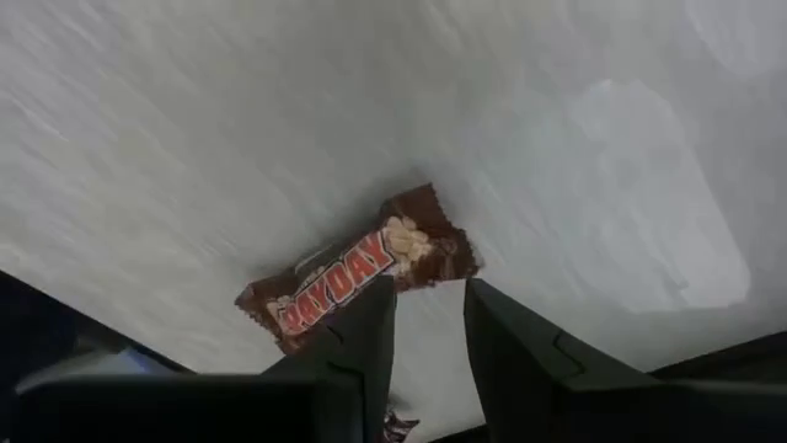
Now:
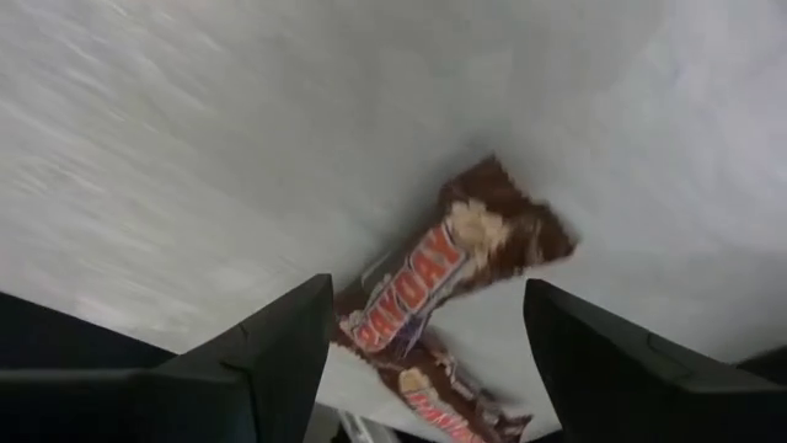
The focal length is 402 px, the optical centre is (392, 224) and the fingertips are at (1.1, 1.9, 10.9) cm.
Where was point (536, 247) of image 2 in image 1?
[449, 265]
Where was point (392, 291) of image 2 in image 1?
[324, 281]
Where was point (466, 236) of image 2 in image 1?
[396, 246]
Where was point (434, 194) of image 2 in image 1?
[375, 205]
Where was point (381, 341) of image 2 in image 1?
[304, 325]
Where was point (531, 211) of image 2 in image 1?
[451, 235]
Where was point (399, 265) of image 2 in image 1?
[333, 259]
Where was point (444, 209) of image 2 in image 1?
[382, 220]
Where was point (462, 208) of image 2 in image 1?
[397, 222]
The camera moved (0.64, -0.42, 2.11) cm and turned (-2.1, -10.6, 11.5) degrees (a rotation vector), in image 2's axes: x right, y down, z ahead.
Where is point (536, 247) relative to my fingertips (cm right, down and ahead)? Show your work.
In image 1: (449, 265)
Lens distortion: small
Without the rotation = (449, 265) rotated by (2.1, 10.6, -11.5) degrees = (533, 231)
Shift in y = 231 − 247 = -16 px
Pixels from centre = 231 − 224 = 7 px
Depth = (focal length × move down − pixels from centre × move ahead) ÷ shift = (402 × (-0.42) − 7 × 2.11) ÷ (-16) = (-168.84 − 14.77) ÷ (-16) = -183.61 ÷ (-16) = 11.5 cm
Right of the camera = (x − centre x) × depth ÷ focal length = (536 − 392) × 11.5 ÷ 402 = 4.1 cm
Down from the camera = (y − centre y) × depth ÷ focal length = (247 − 224) × 11.5 ÷ 402 = 0.7 cm
Offset = (right, down, depth) − fingertips = (4.1, 0.7, 11.5) − (1.1, 1.9, 10.9) = (3.0, -1.2, 0.6) cm
Between the fingers? maybe
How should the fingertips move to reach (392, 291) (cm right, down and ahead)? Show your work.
In image 1: (324, 281)
Lens distortion: small
Without the rotation = (324, 281) rotated by (2.1, 10.6, -11.5) degrees = (410, 270)
Shift in y = 270 − 291 = -21 px
Pixels from centre = 270 − 224 = 46 px
Depth = (focal length × move down − pixels from centre × move ahead) ÷ shift = (402 × (-0.42) − 46 × 2.11) ÷ (-21) = (-168.84 − 97.06) ÷ (-21) = -265.9 ÷ (-21) = 12.7 cm
Right of the camera = (x − centre x) × depth ÷ focal length = (392 − 392) × 12.7 ÷ 402 = 0.0 cm
Down from the camera = (y − centre y) × depth ÷ focal length = (291 − 224) × 12.7 ÷ 402 = 2.1 cm
Offset = (right, down, depth) − fingertips = (0.0, 2.1, 12.7) − (1.1, 1.9, 10.9) = (-1.1, 0.2, 1.8) cm
Between the fingers? no
